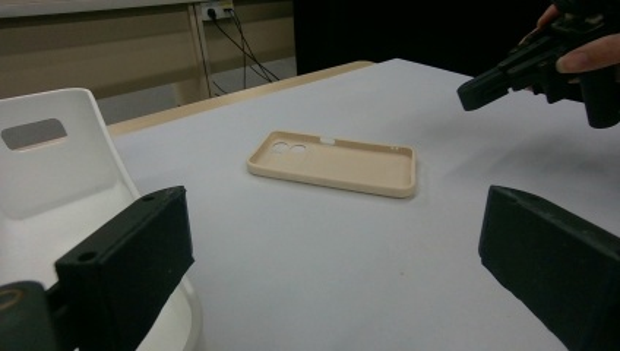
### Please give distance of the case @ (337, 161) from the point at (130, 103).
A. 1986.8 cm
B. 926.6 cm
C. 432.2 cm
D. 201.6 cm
D. 201.6 cm

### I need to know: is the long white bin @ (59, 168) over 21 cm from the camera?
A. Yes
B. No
A. Yes

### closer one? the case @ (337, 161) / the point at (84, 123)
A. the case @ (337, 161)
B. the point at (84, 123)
B. the point at (84, 123)

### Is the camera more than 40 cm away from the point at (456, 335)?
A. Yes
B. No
B. No

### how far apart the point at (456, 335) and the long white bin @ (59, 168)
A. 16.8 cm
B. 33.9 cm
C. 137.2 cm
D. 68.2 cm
B. 33.9 cm

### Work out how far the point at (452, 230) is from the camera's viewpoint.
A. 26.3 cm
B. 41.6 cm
A. 26.3 cm

